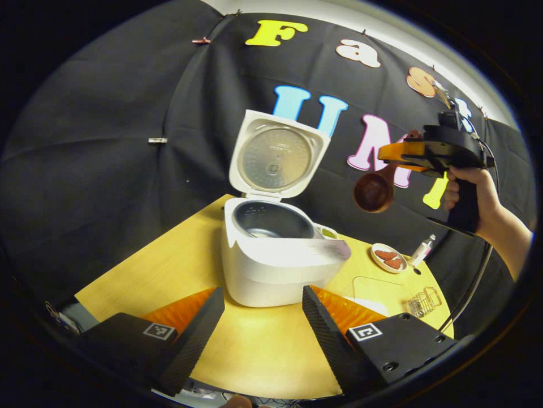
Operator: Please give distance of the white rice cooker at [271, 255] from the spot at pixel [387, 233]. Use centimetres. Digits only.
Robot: 85.3
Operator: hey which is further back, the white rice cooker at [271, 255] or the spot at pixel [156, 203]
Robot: spot at pixel [156, 203]
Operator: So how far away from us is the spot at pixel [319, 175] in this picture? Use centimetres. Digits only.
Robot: 79.9
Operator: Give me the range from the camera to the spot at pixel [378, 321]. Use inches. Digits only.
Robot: 2.7
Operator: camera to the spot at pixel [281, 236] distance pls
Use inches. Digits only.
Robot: 20.6
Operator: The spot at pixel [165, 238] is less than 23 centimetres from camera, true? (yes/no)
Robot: no
